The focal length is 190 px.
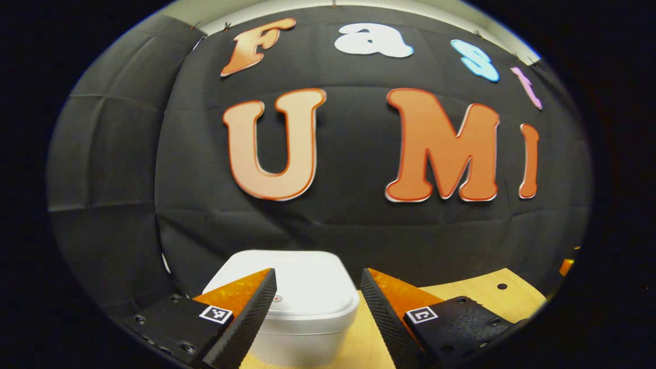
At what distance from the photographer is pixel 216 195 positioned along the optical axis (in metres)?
0.53

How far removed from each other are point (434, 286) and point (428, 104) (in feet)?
2.20

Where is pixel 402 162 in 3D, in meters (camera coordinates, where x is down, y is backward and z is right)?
(-0.060, -0.408, 0.178)

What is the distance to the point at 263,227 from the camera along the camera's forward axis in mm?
524

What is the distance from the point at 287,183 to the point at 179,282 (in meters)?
0.75

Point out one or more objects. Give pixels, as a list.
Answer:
- white desktop garbage bin (301, 309)
- wooden table (490, 296)

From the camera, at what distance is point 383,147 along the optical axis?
41.3cm

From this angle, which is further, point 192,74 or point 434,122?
point 192,74

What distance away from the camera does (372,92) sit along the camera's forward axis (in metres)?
0.39

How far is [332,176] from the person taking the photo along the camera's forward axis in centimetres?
44.7

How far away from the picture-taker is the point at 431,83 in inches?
14.58

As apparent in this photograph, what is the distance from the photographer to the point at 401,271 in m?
0.48

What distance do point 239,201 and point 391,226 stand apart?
1.478ft

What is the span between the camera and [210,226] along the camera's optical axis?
53.8 cm

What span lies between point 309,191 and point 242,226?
0.884 ft

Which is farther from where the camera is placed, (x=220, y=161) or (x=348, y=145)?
(x=220, y=161)

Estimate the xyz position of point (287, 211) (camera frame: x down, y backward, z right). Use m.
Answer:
(0.085, -0.492, -0.112)
